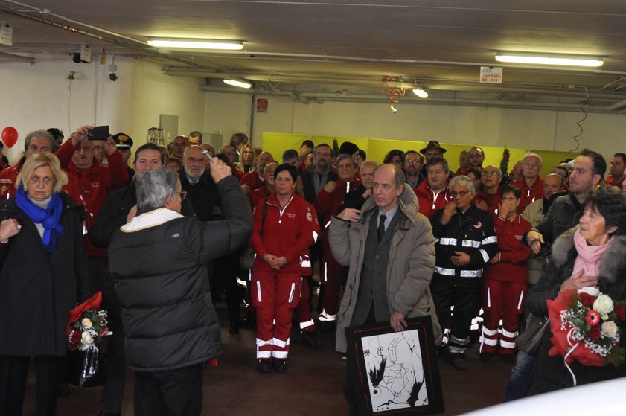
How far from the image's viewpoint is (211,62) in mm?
17980

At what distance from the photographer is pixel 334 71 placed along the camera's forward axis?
18277 mm

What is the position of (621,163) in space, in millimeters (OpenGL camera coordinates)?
(4123, 592, -11300)

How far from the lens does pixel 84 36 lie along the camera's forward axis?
1543 cm

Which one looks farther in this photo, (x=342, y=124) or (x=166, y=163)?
(x=342, y=124)

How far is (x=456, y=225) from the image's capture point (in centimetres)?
823

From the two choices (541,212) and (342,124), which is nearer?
(541,212)

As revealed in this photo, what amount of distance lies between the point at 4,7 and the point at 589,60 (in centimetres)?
849

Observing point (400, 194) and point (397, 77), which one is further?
point (397, 77)

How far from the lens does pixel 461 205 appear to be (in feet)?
26.8

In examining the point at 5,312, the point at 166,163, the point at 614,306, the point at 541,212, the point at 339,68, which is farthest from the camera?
the point at 339,68

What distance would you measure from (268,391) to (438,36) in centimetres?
661

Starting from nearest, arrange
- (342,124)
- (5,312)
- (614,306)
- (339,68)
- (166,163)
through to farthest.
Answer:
(614,306), (5,312), (166,163), (339,68), (342,124)

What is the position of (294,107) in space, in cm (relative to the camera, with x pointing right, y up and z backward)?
(-52, 280, -2381)

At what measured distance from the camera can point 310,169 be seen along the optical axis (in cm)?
1114

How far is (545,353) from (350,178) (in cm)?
575

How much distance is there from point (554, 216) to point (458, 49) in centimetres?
697

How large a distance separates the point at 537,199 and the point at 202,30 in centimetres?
594

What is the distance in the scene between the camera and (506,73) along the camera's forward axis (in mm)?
15965

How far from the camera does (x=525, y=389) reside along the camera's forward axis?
487cm

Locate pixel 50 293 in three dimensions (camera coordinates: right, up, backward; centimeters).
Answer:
(-156, -51, -501)

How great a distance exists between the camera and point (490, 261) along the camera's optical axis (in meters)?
8.28

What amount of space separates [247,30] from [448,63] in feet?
13.3
